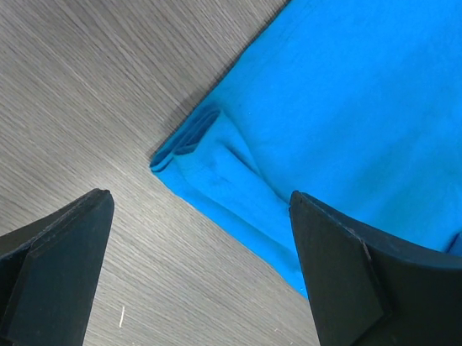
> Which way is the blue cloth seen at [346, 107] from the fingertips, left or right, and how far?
To line the gripper up with the blue cloth seen at [346, 107], it needs to move 12.5 centimetres right.
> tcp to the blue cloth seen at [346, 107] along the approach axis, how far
The axial distance from the jaws to the blue cloth seen at [346, 107] is 13.4 centimetres.
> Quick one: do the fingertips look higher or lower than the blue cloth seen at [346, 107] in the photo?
The fingertips are lower in the photo.
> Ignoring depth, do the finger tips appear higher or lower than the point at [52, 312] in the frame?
In the frame, the finger tips appear higher than the point at [52, 312].
